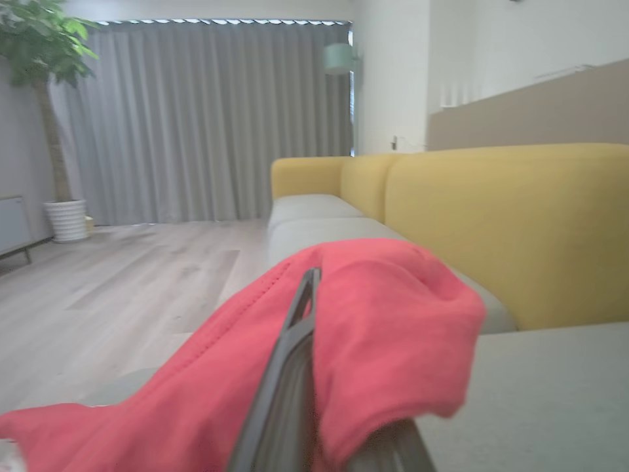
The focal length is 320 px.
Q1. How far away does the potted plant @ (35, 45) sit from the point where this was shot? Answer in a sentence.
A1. The camera is 2.51 metres from the potted plant @ (35, 45).

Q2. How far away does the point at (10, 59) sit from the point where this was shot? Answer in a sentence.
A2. The camera is 2.49 metres from the point at (10, 59).

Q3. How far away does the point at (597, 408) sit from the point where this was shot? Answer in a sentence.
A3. The camera is 0.32 metres from the point at (597, 408).

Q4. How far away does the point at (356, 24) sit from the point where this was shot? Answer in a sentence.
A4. The camera is 3.44 metres from the point at (356, 24).

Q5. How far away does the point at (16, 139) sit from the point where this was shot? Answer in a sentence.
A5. The camera is 2.67 metres from the point at (16, 139).

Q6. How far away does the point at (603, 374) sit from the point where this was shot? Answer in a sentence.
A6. The camera is 0.38 metres from the point at (603, 374).

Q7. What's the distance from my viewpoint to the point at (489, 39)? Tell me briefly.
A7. 1.68 metres.

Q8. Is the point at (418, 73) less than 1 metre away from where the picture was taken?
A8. Nope

